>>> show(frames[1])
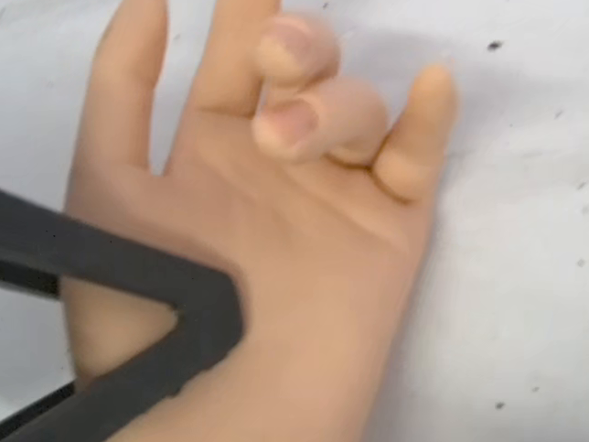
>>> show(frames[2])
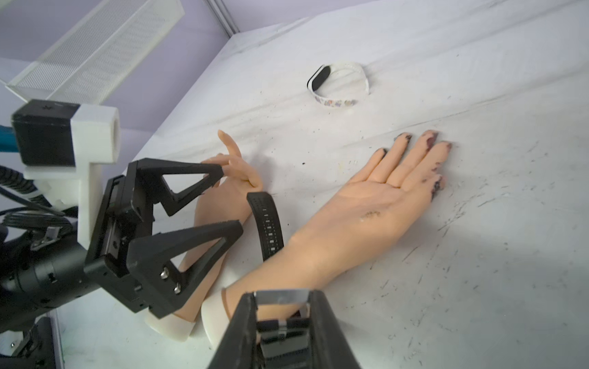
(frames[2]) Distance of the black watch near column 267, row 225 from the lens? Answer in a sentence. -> The estimated depth of the black watch near column 267, row 225 from the camera is 22 cm.
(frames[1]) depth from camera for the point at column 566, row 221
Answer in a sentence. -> Along the camera's viewing axis, the point at column 566, row 221 is 16 cm out.
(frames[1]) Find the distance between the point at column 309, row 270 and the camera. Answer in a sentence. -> The depth of the point at column 309, row 270 is 15 cm.
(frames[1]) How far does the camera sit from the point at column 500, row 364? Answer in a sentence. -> The point at column 500, row 364 lies at roughly 15 cm from the camera.
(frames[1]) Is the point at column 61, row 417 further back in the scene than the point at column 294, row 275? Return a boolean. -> false
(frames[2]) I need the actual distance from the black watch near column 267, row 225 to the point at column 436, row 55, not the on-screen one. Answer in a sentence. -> The distance from the black watch near column 267, row 225 to the point at column 436, row 55 is 28 cm.
